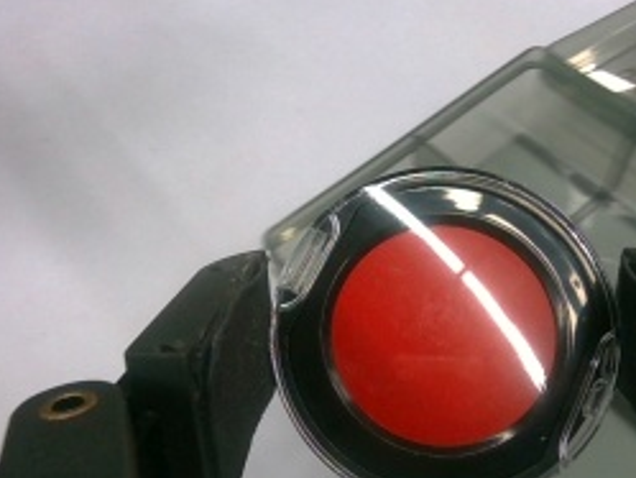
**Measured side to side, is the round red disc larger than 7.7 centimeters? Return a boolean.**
false

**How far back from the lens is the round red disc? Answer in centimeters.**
8.7 centimeters

